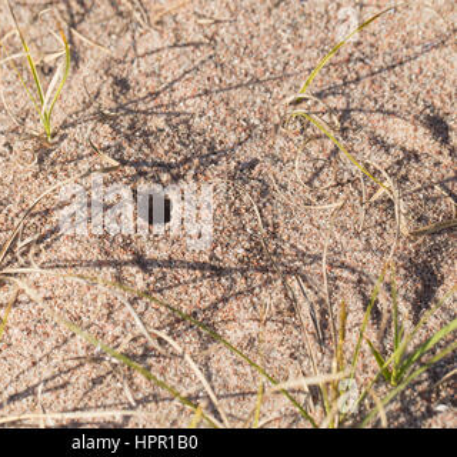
estimated width of the green grass blade at (206,332) - 2 mm.
viewer distance to the clump of grass at (319,119) - 330 mm.
the green grass blade at (206,332) depth - 302 mm.
